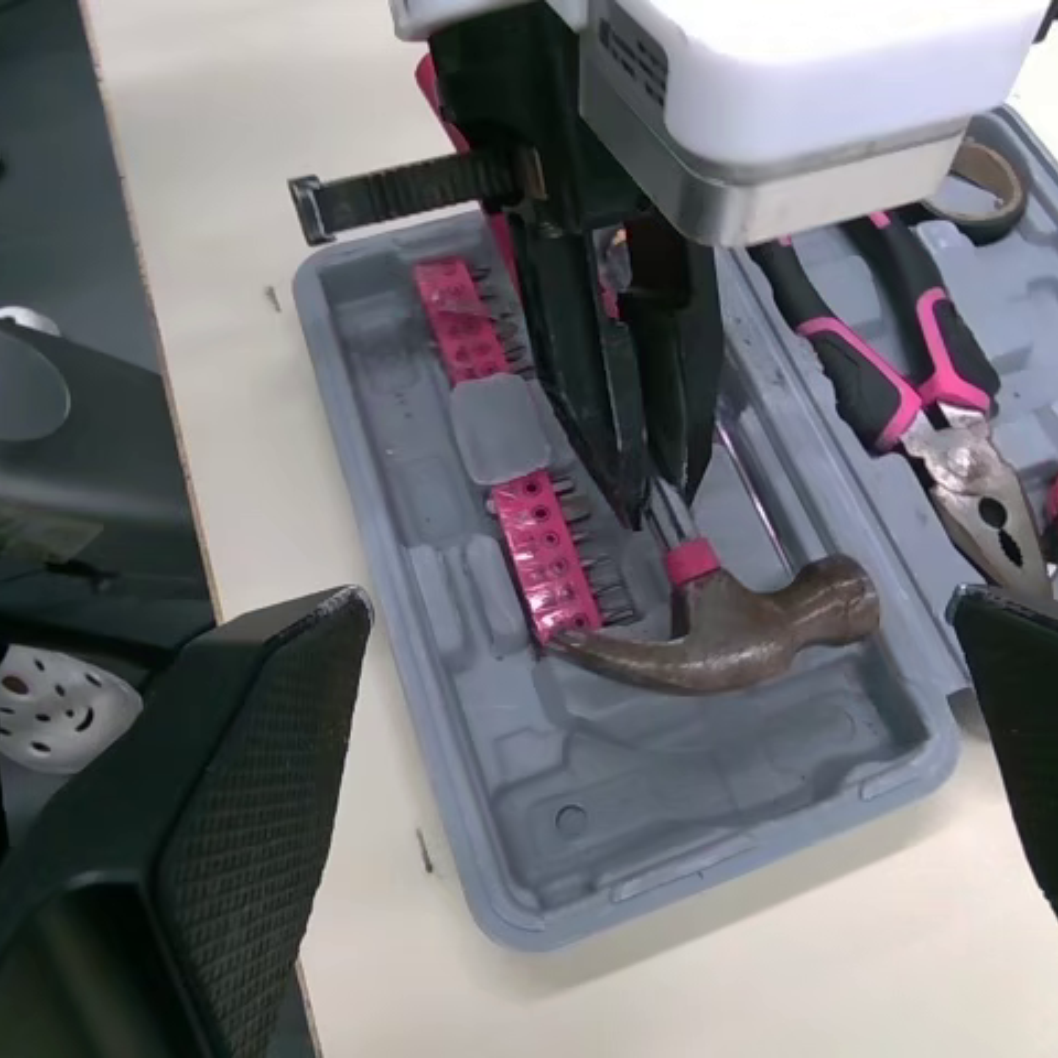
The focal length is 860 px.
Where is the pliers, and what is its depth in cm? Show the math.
Position in the image: (933, 417)
Opposite edges: (862, 443), (993, 369)
Size in the image = sqrt((993 - 862)**2 + (443 - 369)**2) = 150 px
Real size ~ 4.4 cm
Depth = focal length * real size / size in the image = 860 * 4.4 / 150 = 25.2 cm
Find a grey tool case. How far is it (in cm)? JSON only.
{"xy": [600, 803], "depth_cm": 20.2}
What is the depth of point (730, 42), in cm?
8.3
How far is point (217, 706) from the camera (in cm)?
6.7
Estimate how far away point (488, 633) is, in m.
0.21
